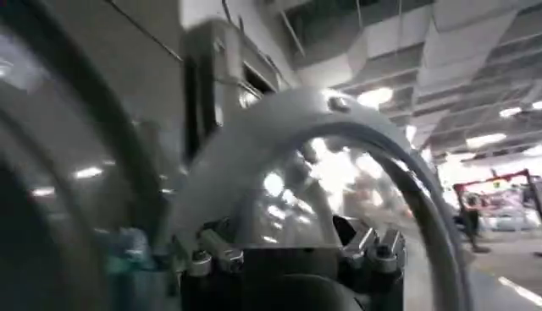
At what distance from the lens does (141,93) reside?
342 mm
